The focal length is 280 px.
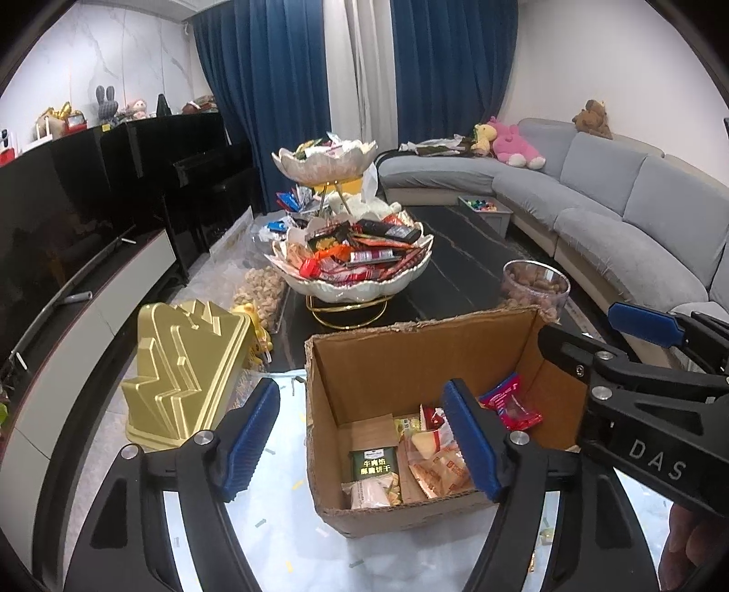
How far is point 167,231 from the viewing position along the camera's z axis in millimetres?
1288

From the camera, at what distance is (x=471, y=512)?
8.48 inches

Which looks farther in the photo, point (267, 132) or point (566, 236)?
point (267, 132)

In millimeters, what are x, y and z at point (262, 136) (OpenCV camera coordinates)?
(-855, -1497, 1978)

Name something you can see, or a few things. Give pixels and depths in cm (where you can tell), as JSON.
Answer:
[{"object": "open cardboard box", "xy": [364, 359], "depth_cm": 25.4}, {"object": "tiered shell-shaped snack bowl", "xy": [351, 283]}, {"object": "green biscuit pack", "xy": [374, 461], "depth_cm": 26.2}, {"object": "gold tin", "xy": [182, 369], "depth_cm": 23.2}, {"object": "red packet", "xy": [512, 405], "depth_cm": 26.9}]

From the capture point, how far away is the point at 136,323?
103.9cm

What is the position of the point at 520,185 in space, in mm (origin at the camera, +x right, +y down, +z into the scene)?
(892, -702, 1285)

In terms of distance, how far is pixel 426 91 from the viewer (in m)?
1.878

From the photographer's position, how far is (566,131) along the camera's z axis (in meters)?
1.369

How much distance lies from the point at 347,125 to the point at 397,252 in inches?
85.10

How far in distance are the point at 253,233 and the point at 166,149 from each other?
5.358ft

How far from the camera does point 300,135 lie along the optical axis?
2017mm

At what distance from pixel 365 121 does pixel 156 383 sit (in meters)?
2.468

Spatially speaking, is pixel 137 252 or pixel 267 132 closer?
pixel 137 252

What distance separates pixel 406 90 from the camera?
187.5 cm

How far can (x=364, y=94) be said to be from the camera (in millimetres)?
1857

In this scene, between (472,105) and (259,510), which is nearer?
(259,510)
